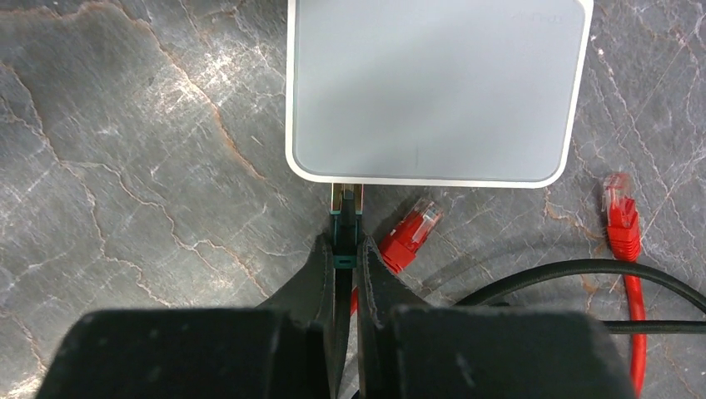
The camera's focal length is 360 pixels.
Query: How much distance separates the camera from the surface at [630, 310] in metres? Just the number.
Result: 0.185
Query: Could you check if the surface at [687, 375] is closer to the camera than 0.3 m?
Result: Yep.
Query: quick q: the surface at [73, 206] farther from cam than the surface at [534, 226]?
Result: Nope.
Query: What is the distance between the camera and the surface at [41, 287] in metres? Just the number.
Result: 0.142
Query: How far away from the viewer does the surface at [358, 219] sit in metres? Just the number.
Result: 0.137
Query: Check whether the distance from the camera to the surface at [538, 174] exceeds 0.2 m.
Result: Nope.
